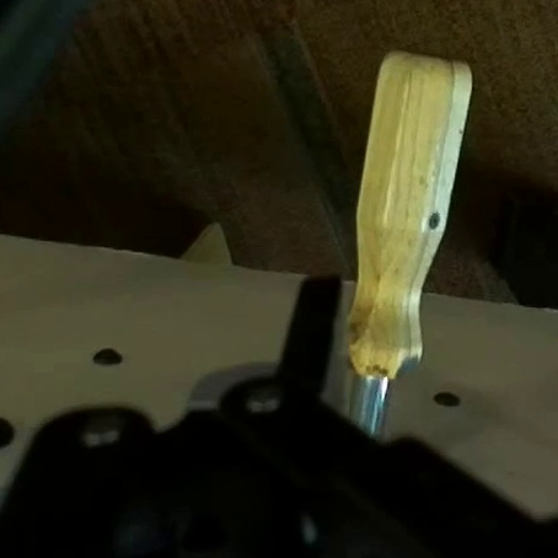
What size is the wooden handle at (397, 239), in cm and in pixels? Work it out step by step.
Actual span ≈ 12.4 cm
Edges: (375, 375), (428, 58)
Span in pixels = √((428 − 375)² + (375 − 58)²) = 321 px
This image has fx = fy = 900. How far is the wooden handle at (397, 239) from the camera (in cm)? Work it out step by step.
Distance = focal length × actual span ÷ span in pixels = 900 × 12.4 ÷ 321 = 34.8 cm
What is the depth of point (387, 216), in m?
0.34
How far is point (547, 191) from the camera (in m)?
1.25
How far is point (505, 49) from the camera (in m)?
1.20
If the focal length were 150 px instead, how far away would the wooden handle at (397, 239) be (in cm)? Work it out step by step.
Distance = focal length × actual span ÷ span in pixels = 150 × 12.4 ÷ 321 = 5.8 cm
